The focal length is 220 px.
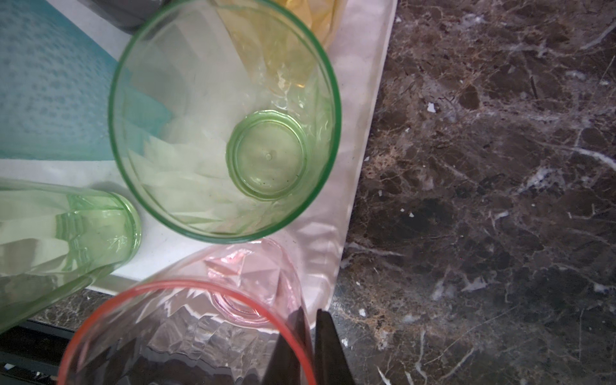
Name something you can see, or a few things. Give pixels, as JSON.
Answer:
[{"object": "short pink glass", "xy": [200, 333]}]

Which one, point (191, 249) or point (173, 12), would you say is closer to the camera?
point (173, 12)

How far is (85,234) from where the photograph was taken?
0.416 ft

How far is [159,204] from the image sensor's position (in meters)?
0.082

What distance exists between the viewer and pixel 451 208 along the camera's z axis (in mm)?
170

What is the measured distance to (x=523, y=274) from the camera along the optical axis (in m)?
0.170

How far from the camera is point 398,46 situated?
167 mm

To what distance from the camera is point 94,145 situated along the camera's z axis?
12.4 cm

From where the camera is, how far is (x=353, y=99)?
16.5 cm

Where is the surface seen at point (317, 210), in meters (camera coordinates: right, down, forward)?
(0.009, 0.008, 0.167)

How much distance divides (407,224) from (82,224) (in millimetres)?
216

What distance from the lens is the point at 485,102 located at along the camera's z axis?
16.7cm

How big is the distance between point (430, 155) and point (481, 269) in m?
0.094

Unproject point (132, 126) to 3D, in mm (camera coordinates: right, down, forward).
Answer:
(-66, -26, 83)

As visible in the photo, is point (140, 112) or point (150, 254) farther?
point (150, 254)

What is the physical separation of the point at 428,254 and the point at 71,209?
238 mm

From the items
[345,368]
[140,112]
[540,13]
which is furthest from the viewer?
[540,13]
